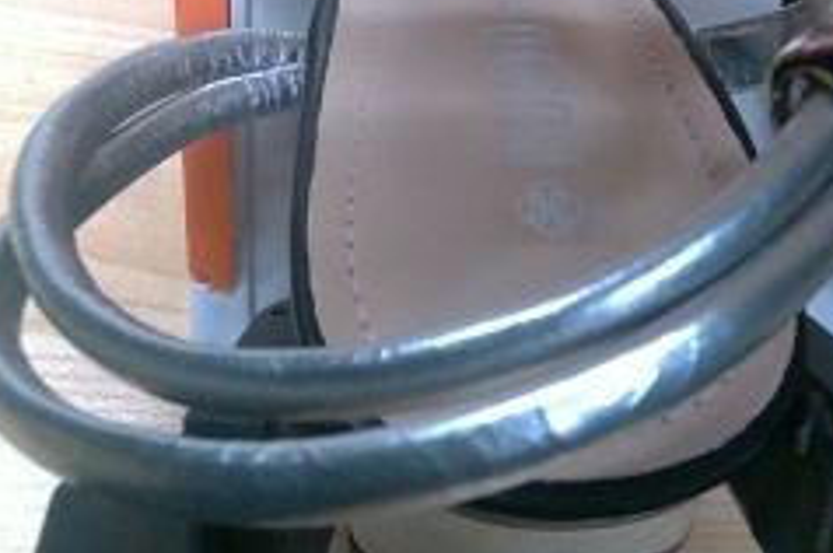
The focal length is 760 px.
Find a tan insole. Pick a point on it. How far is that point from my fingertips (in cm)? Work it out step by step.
Where the fingertips would meet: pixel (546, 377), depth ≈ 11.2 cm
Tan insole: pixel (526, 145), depth ≈ 9.0 cm
Forward = object depth - fingertip depth = 9.0 - 11.2 = -2.2 cm
Right of the fingertips ≈ -0.4 cm
Down from the fingertips ≈ -2.8 cm
Distance = sqrt(forward^2 + right^2 + down^2) = sqrt((-2.2)^2 + (-0.4)^2 + (-2.8)^2) = 3.6 cm
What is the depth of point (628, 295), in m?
0.064
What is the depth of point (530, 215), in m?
0.085
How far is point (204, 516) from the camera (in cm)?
6.3
